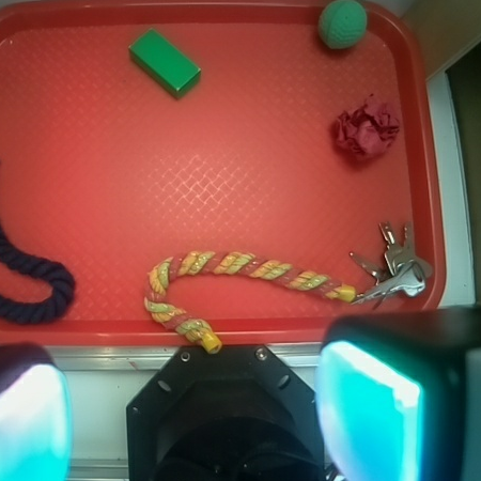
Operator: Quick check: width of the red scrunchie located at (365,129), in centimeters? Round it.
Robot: I'd say 6 centimeters.
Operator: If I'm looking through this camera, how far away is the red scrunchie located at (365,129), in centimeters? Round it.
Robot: The red scrunchie located at (365,129) sits about 29 centimeters away.
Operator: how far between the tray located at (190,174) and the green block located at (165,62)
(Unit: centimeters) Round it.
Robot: approx 10 centimeters
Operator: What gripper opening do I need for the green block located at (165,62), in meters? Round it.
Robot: Best guess: 0.03 meters.
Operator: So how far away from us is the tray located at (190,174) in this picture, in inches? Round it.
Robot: The depth is 12 inches.
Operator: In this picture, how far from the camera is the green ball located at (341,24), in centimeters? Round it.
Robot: It's about 29 centimeters away.
